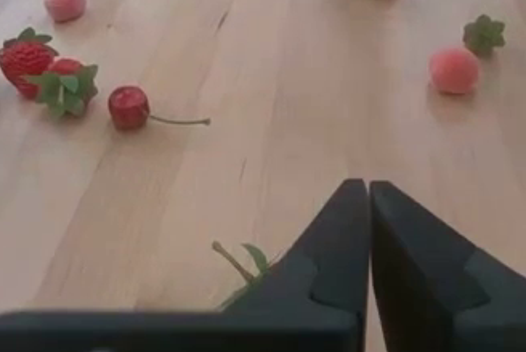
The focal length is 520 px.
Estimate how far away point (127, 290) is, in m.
0.234
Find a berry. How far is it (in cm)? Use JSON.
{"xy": [454, 61], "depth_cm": 33.1}
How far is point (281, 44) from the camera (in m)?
0.388
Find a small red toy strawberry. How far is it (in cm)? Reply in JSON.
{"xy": [26, 55], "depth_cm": 33.3}
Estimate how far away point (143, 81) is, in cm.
35.4
